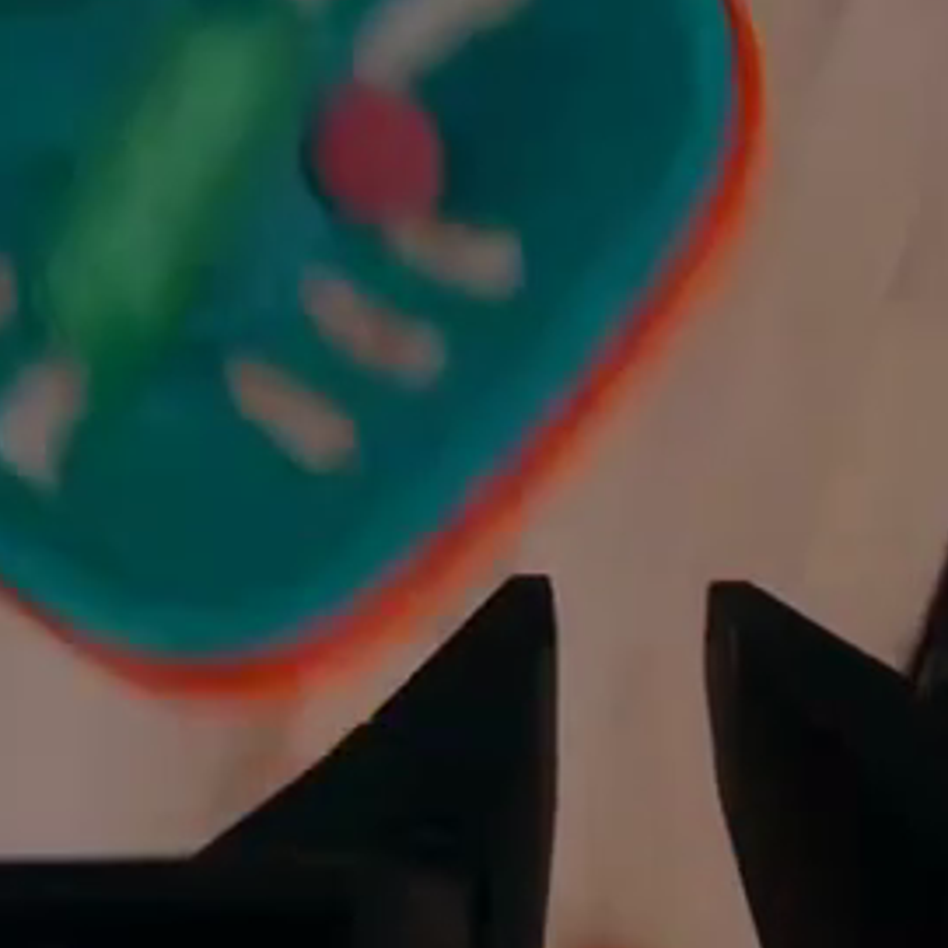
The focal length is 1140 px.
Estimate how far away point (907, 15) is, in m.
0.338
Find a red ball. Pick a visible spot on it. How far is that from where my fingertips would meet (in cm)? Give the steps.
Where the fingertips would meet: at (634, 643), depth ≈ 11.0 cm
Red ball: at (376, 148), depth ≈ 27.1 cm
Forward = object depth - fingertip depth = 27.1 - 11.0 = 16.1 cm
Right of the fingertips ≈ -4.7 cm
Down from the fingertips ≈ -9.0 cm
Distance = sqrt(forward^2 + right^2 + down^2) = sqrt(16.1^2 + (-4.7)^2 + (-9.0)^2) = 19.0 cm
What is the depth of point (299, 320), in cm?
27.5
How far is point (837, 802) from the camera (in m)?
0.073
